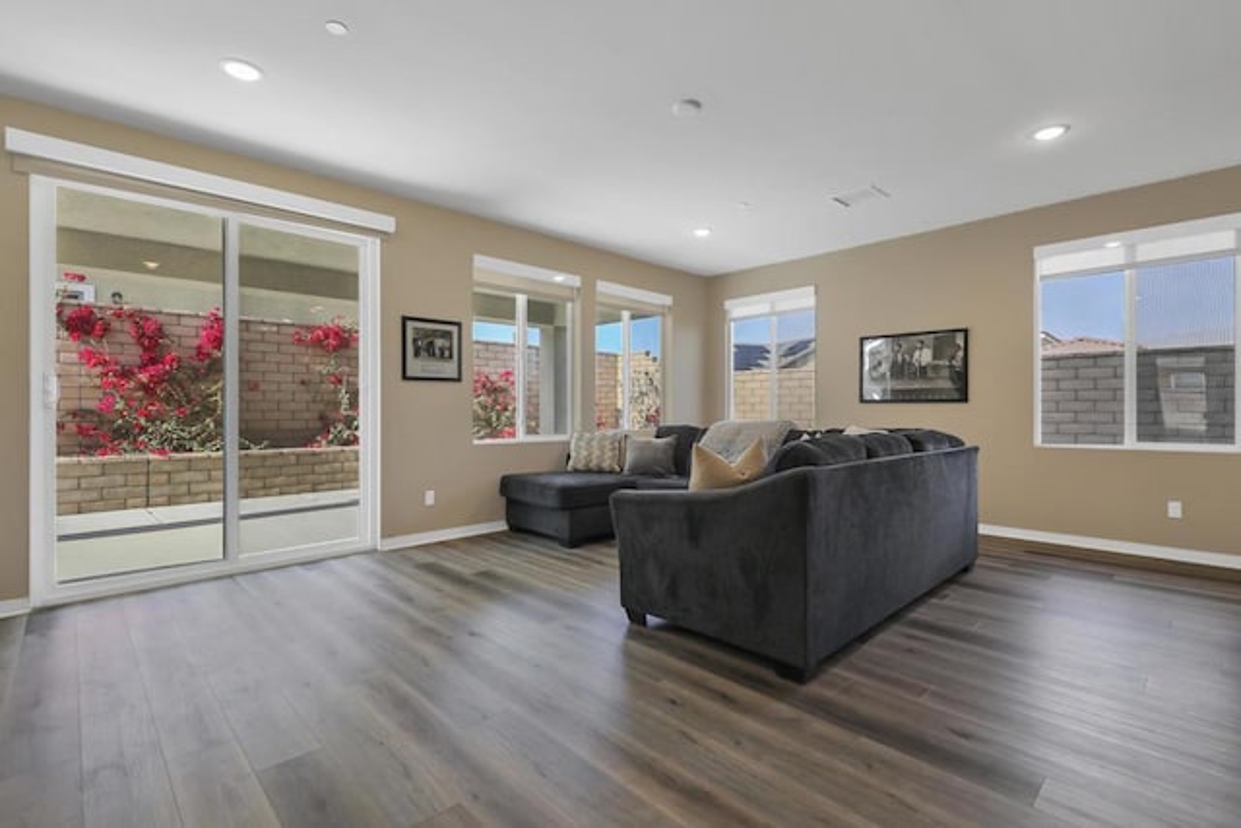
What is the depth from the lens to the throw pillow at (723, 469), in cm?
253.1
